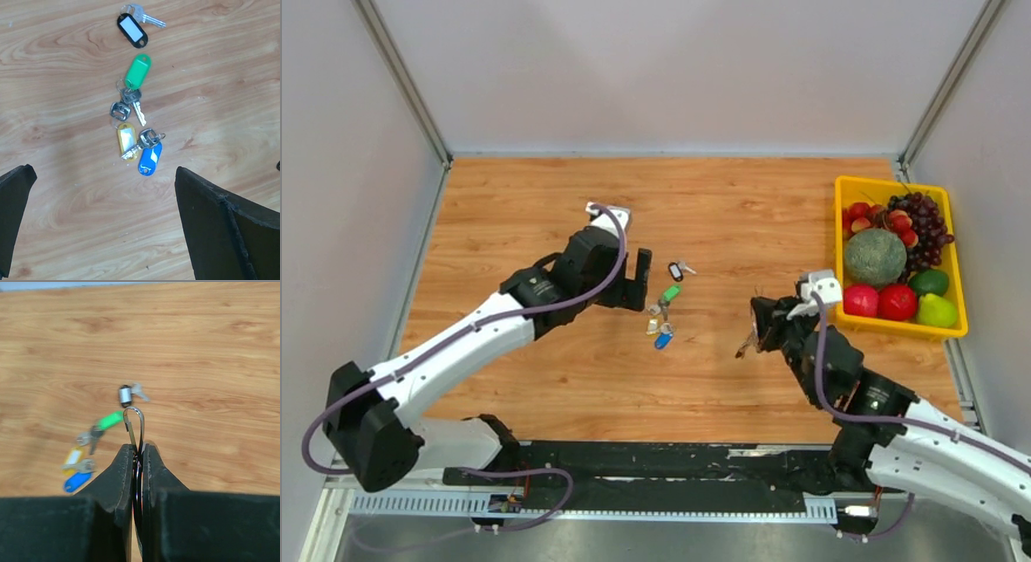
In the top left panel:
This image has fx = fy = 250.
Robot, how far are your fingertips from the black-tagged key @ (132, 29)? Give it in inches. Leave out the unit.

9.0

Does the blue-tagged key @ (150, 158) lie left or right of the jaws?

right

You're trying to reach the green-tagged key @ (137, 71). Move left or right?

right

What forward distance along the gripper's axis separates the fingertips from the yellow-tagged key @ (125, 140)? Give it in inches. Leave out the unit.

4.7

